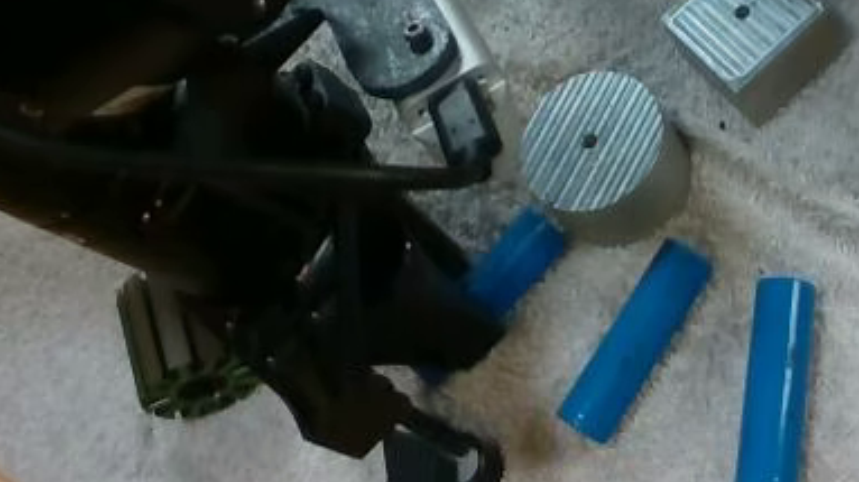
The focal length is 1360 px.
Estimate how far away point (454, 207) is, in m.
0.470
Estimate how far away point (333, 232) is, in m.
0.347
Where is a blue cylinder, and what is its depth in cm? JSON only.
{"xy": [781, 348], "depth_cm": 39.5}
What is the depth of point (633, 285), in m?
0.435
